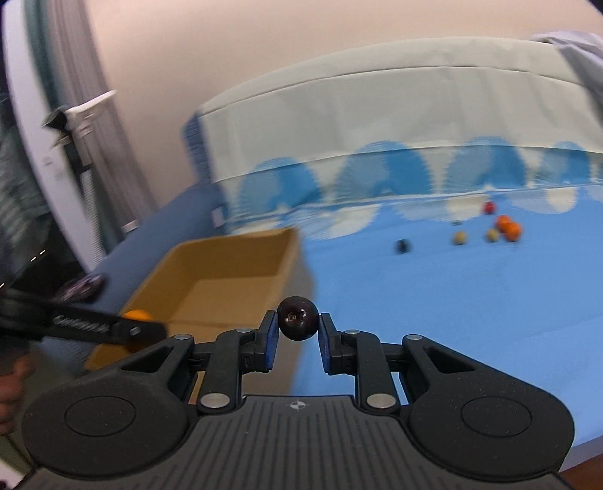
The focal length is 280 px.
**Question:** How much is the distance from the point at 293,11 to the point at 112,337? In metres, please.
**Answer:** roughly 0.953 metres

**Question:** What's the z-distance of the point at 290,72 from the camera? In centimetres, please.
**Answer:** roughly 65.2 centimetres

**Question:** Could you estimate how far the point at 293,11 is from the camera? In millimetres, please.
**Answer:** roughly 638 millimetres

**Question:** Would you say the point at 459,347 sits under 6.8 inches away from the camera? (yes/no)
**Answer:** no

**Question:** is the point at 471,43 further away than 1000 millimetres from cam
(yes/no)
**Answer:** no

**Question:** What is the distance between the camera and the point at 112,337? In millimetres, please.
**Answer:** roughly 139 millimetres

